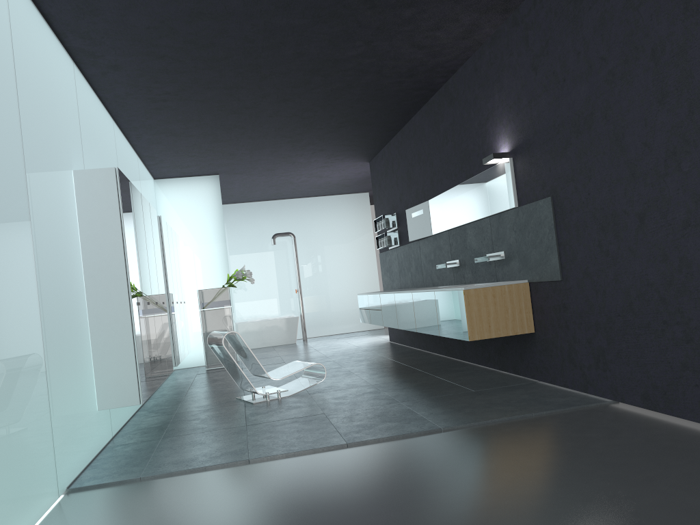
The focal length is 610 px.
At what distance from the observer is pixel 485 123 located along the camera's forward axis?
7.02 m

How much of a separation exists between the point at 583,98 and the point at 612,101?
40cm

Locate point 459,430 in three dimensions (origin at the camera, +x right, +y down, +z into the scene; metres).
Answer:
(0.87, 1.24, 4.85)

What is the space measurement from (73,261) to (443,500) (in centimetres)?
374

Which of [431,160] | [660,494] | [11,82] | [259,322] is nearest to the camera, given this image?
[660,494]

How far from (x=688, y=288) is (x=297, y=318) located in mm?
11485

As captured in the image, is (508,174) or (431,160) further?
(431,160)

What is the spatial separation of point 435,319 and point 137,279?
133 inches

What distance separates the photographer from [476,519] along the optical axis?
10.0 feet

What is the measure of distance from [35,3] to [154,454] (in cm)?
383

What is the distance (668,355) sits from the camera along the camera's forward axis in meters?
4.43

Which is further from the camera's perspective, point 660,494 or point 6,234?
point 6,234

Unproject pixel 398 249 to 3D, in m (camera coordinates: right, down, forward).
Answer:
(0.89, -0.49, 11.21)

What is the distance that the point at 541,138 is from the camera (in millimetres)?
5848

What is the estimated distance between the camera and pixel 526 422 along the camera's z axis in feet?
15.9

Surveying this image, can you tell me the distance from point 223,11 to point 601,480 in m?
4.77

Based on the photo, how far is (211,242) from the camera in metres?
12.1

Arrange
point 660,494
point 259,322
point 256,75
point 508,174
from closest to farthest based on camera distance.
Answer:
point 660,494, point 508,174, point 256,75, point 259,322

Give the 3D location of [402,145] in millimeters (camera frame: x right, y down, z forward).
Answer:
(891, -2212, 10330)

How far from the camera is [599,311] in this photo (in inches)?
205

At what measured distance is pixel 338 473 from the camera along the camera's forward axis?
4.07m

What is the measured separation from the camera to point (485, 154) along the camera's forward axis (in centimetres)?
711
